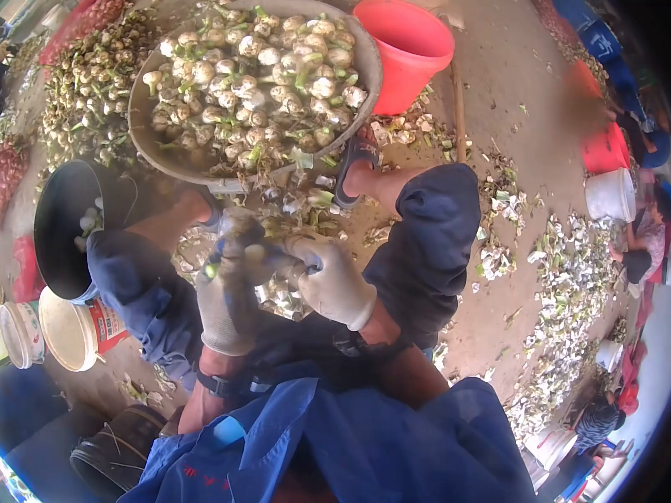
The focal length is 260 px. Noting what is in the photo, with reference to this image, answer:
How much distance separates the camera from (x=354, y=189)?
2.429 ft

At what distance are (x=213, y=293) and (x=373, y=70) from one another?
54.9 cm

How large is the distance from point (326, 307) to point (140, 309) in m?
0.30

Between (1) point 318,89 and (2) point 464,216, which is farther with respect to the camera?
(1) point 318,89

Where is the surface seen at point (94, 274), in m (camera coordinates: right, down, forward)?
(-0.395, 0.039, 0.285)

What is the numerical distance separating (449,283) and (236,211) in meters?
0.58

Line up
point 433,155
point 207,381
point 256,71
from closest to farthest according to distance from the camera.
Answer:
point 207,381, point 256,71, point 433,155

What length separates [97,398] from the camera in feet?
2.06

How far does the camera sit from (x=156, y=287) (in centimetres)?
33.9

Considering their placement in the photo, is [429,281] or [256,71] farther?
[256,71]

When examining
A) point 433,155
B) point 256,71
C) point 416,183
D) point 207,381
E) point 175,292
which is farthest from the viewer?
point 433,155

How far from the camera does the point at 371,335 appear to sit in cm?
30.6

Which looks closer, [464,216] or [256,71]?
[464,216]

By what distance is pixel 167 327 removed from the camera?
1.102 feet

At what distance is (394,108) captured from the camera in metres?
0.80

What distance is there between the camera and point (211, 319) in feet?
0.84

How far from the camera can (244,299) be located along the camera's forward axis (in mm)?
277

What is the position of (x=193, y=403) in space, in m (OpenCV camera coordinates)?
(-0.189, 0.216, 0.273)

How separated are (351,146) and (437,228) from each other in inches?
20.06

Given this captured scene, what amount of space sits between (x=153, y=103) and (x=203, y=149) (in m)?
0.23

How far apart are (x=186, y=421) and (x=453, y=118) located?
118.6 cm

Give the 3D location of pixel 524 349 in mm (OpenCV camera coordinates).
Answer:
(975, 479, 973)

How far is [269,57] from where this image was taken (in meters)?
0.45
